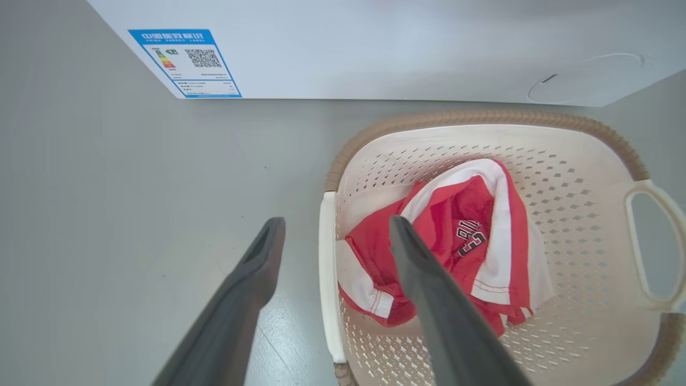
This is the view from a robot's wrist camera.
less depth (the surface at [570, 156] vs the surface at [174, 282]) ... surface at [570, 156]
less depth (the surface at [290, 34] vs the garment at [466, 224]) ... surface at [290, 34]
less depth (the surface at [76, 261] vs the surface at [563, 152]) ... surface at [563, 152]
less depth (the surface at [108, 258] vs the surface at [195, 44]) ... surface at [195, 44]
